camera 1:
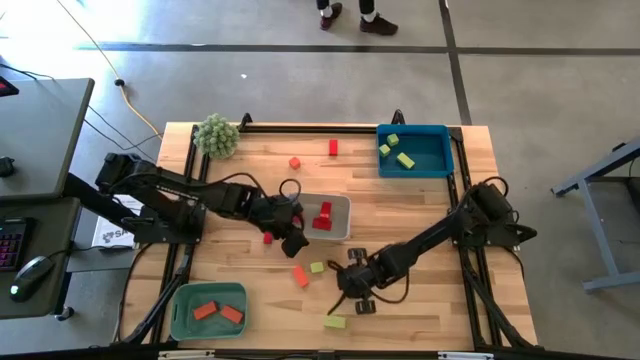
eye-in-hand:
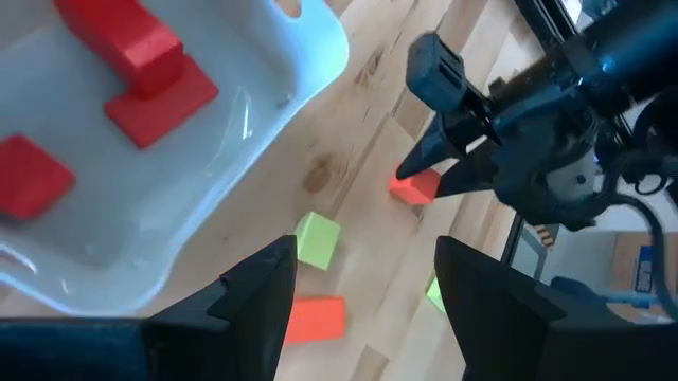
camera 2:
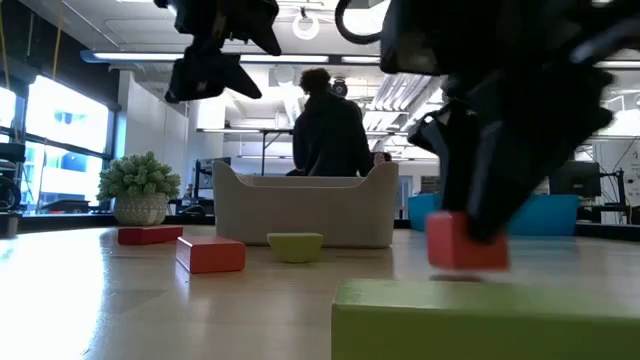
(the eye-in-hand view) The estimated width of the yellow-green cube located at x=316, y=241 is three centimetres.
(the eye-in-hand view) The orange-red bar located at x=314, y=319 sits twenty-five centimetres from the camera.
